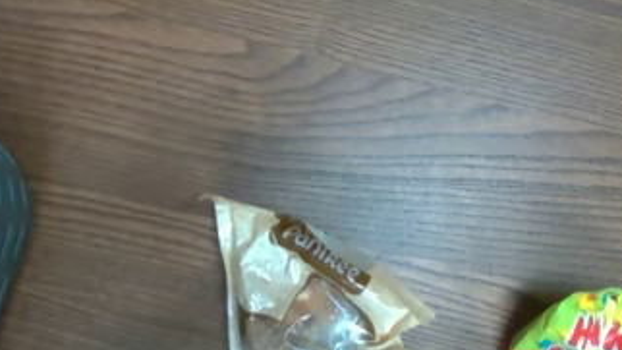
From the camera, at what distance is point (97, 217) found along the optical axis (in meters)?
0.423

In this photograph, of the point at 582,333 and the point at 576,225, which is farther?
the point at 576,225

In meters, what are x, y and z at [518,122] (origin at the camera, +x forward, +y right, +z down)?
(0.439, 0.147, -0.037)

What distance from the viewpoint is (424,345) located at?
0.425 metres

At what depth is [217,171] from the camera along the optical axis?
0.428m

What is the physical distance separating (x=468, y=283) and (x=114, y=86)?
275 millimetres

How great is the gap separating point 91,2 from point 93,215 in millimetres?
142

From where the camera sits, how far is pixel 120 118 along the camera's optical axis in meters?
0.428

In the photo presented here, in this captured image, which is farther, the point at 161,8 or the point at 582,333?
the point at 161,8

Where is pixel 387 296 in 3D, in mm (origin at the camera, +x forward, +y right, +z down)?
(397, 49, 78)

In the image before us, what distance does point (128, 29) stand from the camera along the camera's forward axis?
433mm

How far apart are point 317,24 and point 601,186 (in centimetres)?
23.2

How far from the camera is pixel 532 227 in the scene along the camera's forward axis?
1.424 feet

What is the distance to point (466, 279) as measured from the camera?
0.429 metres

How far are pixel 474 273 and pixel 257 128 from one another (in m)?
0.180

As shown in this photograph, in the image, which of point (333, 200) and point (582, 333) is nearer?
point (582, 333)

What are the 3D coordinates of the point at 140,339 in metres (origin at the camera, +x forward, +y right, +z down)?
(0.418, -0.113, 0.110)

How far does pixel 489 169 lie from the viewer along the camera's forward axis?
436 mm

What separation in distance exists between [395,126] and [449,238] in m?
0.086

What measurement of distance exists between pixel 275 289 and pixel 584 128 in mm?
246

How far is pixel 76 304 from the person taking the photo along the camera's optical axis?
41.9 centimetres
